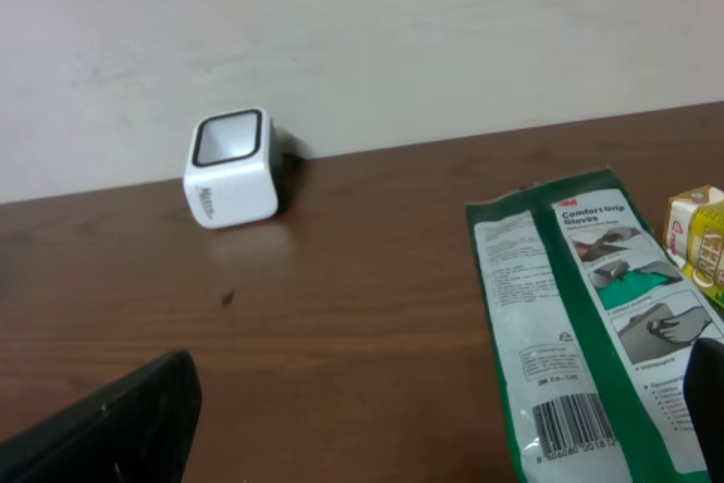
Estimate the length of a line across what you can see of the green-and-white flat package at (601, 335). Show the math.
Real size ≈ 13.0 cm
Edges: (495, 355), (719, 314)
Apparent size = √((719 − 495)² + (355 − 314)²) = 228 px
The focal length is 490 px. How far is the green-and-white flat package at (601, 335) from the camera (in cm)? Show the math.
Depth = focal length × real size ÷ apparent size = 490 × 13.0 ÷ 228 = 27.9 cm
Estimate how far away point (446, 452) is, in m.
0.261
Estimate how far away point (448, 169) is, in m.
0.550
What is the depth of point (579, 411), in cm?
25.2
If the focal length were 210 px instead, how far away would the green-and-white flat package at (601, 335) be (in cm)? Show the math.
Depth = focal length × real size ÷ apparent size = 210 × 13.0 ÷ 228 = 12.0 cm
